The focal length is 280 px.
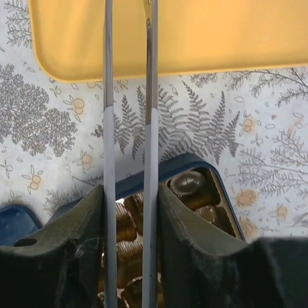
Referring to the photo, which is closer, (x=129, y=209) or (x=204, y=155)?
(x=129, y=209)

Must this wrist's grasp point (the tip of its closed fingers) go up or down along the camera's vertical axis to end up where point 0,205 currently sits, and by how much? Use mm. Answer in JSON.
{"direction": "down", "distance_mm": 38}

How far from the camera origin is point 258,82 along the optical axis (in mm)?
302

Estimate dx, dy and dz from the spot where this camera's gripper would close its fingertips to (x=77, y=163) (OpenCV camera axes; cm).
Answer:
(-7.1, -1.0, 15.0)

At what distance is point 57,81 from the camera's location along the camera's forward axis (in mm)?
285

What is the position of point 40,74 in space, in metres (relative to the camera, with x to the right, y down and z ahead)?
(-0.119, -0.083, 0.282)

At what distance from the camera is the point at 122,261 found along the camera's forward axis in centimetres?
29.1

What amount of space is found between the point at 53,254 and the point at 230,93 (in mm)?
279

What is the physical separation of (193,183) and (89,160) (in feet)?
0.372

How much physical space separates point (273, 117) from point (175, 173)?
0.444ft

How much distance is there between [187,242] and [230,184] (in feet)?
0.843

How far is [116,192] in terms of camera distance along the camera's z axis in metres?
0.257

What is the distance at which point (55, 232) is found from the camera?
0.081 m

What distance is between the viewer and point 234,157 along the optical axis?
31.2 centimetres

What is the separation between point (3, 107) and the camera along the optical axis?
284mm

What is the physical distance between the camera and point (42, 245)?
0.067 m

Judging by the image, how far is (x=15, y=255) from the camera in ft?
0.132

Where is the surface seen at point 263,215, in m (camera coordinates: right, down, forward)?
(0.124, 0.071, 0.325)

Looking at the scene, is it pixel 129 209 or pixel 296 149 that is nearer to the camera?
pixel 129 209

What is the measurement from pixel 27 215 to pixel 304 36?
351 mm

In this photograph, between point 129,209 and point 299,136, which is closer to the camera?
point 129,209

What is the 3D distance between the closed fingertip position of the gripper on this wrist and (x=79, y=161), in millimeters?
166

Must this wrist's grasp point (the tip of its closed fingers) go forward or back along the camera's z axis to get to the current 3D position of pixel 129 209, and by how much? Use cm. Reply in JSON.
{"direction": "forward", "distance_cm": 13.6}

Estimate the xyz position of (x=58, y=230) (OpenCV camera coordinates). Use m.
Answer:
(-0.029, 0.023, 0.082)

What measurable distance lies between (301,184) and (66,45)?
297mm
